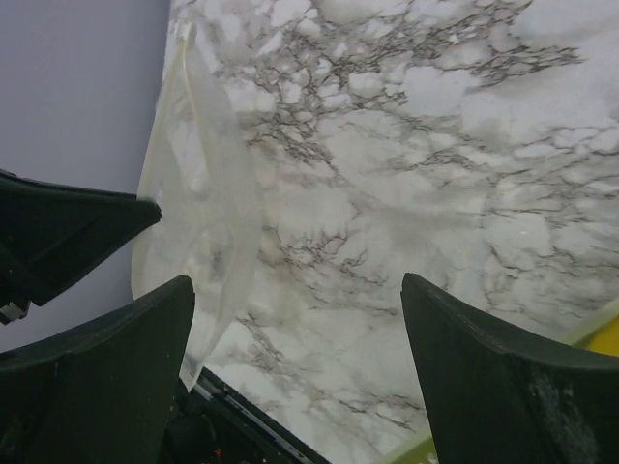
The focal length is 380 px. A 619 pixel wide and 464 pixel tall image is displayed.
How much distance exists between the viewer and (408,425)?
1.045 ft

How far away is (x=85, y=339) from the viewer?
0.280 ft

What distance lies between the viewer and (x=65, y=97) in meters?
0.542

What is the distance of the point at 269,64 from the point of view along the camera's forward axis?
1.407ft

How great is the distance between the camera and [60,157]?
553 mm

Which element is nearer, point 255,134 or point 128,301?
point 255,134

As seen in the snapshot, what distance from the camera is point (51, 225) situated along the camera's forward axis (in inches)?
8.44

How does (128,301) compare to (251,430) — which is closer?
(251,430)

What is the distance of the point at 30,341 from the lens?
58.3 cm

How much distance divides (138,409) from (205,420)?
0.440 metres

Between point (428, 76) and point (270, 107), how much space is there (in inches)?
7.39

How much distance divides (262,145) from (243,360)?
0.257 m

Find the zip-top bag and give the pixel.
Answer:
[199, 193]

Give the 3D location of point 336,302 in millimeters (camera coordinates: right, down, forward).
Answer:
(23, 66, 368)

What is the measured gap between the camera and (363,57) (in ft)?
1.139

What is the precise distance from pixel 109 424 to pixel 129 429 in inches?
0.41

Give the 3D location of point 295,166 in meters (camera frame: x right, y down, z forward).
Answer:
(-0.018, -0.071, 0.402)

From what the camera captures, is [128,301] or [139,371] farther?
[128,301]
